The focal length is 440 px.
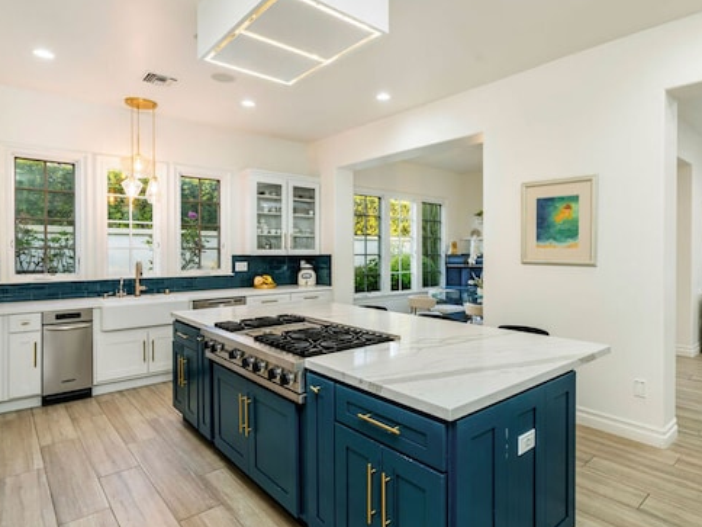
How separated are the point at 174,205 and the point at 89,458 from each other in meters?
2.83

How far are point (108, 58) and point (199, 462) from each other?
3.12 m

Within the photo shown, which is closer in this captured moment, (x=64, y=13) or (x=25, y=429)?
(x=64, y=13)

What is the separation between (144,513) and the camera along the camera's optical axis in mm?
2444

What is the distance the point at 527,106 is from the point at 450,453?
3146 mm

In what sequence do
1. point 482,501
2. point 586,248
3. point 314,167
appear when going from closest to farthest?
point 482,501 → point 586,248 → point 314,167

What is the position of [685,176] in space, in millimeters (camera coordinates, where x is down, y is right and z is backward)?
(-1082, 4159, -5084)

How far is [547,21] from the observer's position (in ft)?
9.09

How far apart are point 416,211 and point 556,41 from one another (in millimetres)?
4594

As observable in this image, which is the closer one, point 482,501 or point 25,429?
point 482,501

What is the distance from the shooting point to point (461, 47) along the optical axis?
10.4 feet

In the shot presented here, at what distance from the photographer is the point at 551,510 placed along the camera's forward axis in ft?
5.98

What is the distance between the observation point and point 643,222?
2.91 m

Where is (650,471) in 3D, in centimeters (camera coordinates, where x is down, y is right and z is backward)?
(129, 187, -262)

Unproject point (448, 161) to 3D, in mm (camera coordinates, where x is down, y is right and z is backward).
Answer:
(-1729, 1679, -7254)

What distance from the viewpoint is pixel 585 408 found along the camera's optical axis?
3.34 metres

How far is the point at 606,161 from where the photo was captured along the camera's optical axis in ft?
10.2

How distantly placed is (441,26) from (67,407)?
4390 mm

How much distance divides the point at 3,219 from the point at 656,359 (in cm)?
559

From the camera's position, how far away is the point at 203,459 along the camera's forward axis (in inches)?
119

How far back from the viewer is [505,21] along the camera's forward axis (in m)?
2.80

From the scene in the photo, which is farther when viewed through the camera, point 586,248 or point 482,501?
point 586,248

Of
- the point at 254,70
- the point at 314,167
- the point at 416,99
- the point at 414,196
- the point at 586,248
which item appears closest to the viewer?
the point at 254,70
